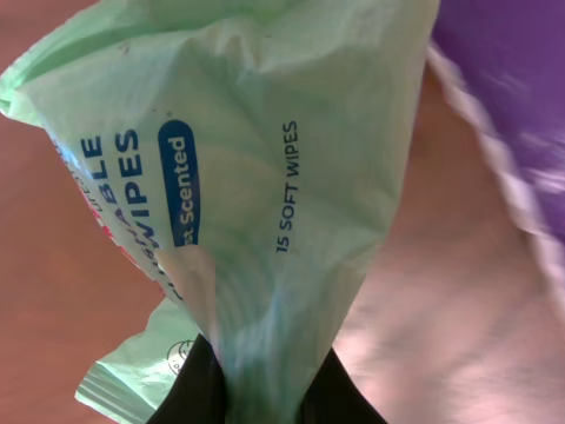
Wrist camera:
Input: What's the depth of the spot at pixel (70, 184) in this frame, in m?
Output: 0.194 metres
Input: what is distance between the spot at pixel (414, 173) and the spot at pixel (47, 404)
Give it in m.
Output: 0.278 metres
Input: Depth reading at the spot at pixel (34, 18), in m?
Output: 0.172 metres
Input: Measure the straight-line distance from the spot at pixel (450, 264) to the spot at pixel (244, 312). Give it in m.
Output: 0.116 metres
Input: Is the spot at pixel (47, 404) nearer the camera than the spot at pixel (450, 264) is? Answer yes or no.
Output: No
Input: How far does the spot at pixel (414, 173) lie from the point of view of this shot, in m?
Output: 0.153 metres
